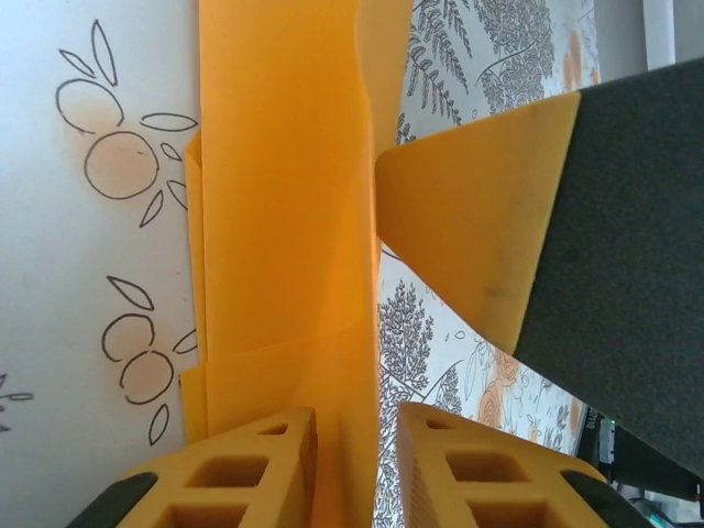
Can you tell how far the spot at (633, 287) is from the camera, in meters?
0.054 meters

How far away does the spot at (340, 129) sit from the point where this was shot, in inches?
3.7 inches

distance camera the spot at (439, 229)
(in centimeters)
6.9 centimeters

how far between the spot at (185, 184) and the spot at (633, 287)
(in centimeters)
7.5 centimeters

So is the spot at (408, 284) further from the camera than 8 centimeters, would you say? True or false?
true

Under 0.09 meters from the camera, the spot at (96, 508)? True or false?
true

